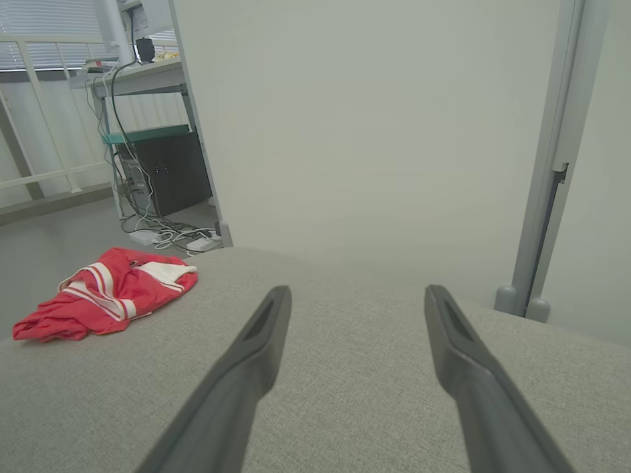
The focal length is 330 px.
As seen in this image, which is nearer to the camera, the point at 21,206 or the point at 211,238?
the point at 211,238

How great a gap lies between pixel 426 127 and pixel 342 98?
21.4cm

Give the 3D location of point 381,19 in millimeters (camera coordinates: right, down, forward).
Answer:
(128, -423, 661)

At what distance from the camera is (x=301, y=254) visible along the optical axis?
3.439ft

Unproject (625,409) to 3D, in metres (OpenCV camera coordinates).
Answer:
(0.261, 0.145, 0.233)

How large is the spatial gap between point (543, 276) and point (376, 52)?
1.836ft

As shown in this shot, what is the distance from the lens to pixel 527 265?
623 mm

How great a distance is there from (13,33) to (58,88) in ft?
1.351

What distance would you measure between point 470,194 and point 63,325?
69.4 cm

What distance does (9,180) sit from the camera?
2.616m

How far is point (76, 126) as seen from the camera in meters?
2.840

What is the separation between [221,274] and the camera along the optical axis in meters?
0.557

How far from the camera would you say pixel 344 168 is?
2.741ft

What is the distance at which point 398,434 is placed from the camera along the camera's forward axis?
24.0 cm

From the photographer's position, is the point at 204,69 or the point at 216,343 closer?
the point at 216,343

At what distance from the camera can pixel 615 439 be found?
0.210m

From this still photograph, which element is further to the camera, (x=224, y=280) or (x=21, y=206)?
(x=21, y=206)
